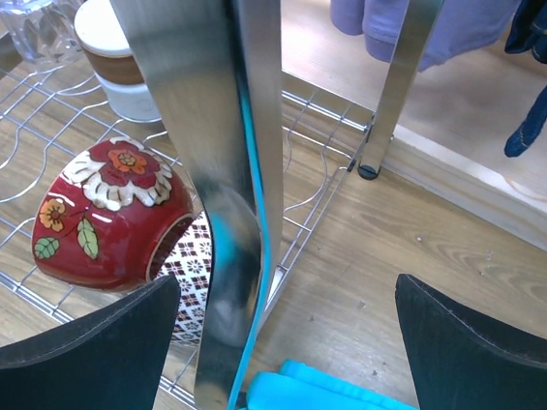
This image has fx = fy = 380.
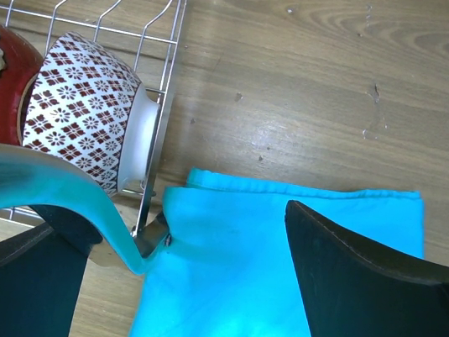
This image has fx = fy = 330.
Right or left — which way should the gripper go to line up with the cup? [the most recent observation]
Left

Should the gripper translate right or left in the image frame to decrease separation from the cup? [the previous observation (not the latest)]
Left

